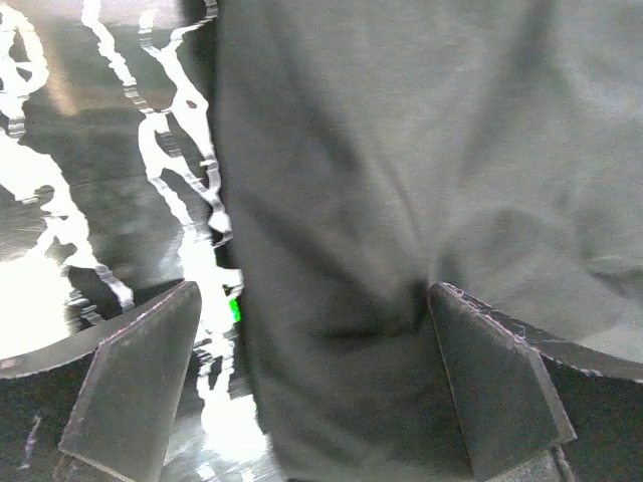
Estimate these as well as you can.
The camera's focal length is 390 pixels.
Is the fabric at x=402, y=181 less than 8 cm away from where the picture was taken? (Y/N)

N

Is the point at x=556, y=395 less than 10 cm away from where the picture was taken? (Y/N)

Y

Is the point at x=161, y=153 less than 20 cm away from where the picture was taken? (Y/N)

Y

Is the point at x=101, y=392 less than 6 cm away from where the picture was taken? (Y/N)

N

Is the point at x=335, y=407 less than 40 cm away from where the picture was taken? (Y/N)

Y

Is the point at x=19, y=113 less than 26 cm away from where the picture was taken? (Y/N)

Y

